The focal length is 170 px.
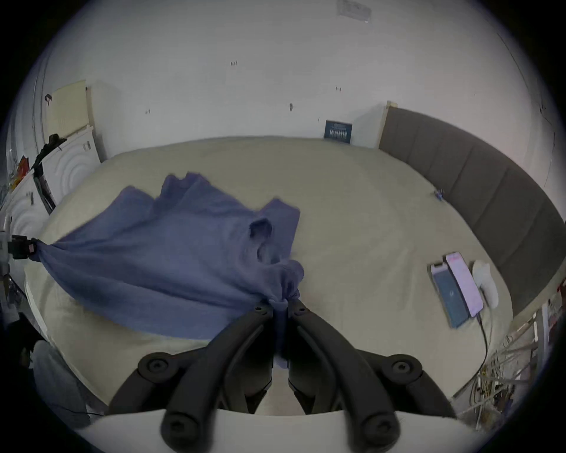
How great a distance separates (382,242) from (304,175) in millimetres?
283

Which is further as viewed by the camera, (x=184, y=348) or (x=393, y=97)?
(x=393, y=97)

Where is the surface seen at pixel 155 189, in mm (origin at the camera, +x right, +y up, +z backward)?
(-364, 106, -381)

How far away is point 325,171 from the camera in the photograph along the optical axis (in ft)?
1.636

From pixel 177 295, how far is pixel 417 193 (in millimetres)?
642

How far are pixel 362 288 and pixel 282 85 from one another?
1.039 m

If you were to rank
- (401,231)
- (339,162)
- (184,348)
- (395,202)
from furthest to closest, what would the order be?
(339,162) > (395,202) > (401,231) > (184,348)

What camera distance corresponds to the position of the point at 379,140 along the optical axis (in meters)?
0.868

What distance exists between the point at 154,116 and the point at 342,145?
1245 mm

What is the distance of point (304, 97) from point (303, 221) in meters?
0.883

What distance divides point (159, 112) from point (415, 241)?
142.6 cm

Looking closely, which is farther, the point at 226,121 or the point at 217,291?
the point at 226,121

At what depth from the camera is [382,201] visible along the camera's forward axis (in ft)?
1.252

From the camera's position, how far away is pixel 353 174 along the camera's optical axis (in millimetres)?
496

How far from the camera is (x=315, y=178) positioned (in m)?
0.453

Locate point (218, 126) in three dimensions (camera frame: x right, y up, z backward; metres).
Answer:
(-0.403, 0.622, -0.872)

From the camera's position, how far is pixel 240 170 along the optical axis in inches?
18.68

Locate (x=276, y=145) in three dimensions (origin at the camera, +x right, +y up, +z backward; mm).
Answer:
(-28, 375, -716)

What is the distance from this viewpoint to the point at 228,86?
71.1cm

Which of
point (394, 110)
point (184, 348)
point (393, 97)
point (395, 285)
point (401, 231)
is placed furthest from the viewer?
point (393, 97)

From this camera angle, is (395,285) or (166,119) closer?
(395,285)

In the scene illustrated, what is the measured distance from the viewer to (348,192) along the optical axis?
40.5 cm

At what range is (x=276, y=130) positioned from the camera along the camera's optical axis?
0.919 m
